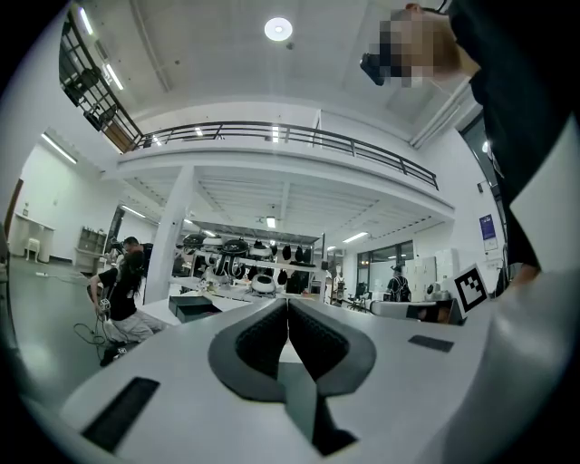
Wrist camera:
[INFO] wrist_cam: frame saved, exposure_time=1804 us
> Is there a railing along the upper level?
Yes, a dark one.
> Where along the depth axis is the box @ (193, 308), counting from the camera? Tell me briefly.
Roughly 2.2 feet from the viewpoint.
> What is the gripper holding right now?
Nothing that can be seen.
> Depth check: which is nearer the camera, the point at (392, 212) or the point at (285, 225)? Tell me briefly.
The point at (392, 212).
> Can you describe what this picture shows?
A fisheye view from a gripper with dark, textured fingers shows a bright two-level workshop with a railed balcony, shelves of equipment and several people.
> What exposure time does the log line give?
1804 us
